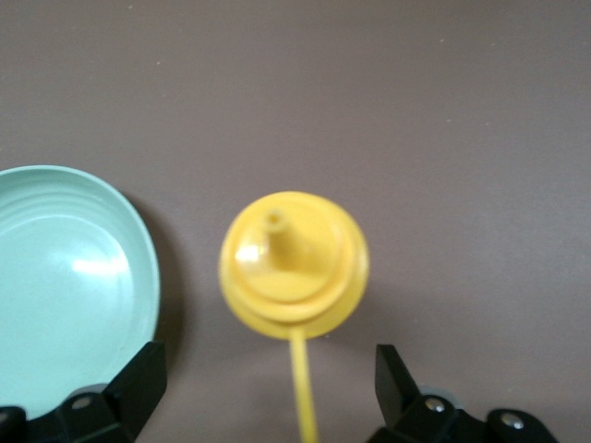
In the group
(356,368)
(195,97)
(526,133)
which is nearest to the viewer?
(356,368)

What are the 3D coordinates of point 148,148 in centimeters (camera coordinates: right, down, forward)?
(-11.8, -5.9, 28.1)

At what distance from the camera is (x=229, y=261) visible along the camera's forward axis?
0.336ft

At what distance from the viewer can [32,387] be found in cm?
23.1

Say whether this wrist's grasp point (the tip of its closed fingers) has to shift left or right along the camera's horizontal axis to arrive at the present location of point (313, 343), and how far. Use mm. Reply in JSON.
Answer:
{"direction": "right", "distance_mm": 21}

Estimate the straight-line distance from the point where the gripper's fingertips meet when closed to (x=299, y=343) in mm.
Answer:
63

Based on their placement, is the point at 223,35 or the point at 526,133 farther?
the point at 223,35

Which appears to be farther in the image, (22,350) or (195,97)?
(195,97)

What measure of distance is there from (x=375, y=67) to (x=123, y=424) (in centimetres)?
28.1

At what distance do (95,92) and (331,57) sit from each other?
0.20 meters

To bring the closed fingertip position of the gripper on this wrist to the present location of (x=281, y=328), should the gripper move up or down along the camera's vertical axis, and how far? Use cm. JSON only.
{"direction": "up", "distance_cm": 2.9}

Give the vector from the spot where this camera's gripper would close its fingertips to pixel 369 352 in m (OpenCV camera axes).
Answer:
(0.057, 0.024, 0.066)

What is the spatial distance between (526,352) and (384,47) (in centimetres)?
24.5

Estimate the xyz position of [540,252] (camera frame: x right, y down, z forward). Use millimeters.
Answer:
(163, 20, 238)

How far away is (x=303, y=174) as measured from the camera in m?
0.27

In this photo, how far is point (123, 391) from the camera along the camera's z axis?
114 millimetres

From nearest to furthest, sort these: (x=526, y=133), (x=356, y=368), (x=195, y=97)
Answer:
(x=356, y=368)
(x=526, y=133)
(x=195, y=97)

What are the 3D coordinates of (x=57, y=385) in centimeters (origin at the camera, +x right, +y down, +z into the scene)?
(-15.6, 10.6, 23.0)

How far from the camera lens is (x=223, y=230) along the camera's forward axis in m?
0.26

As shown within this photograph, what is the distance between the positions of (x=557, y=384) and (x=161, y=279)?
0.27 metres

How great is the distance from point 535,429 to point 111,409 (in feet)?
0.40

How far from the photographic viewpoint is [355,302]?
106 mm

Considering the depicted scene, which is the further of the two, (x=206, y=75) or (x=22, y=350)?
(x=206, y=75)

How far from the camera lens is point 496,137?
0.26 m

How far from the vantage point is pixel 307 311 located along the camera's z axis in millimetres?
98

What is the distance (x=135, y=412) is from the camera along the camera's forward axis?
121mm

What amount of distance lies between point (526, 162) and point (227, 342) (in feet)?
0.81
